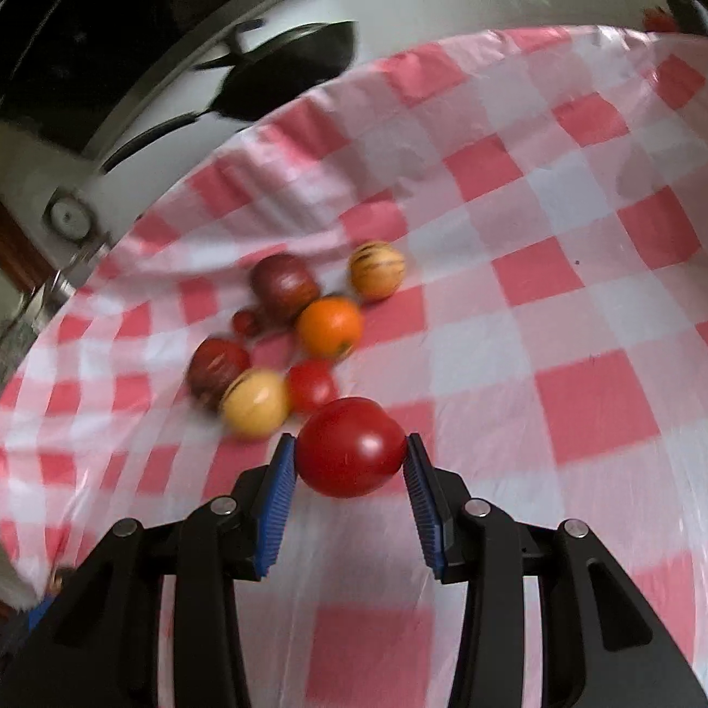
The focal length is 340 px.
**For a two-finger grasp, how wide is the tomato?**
3.9 cm.

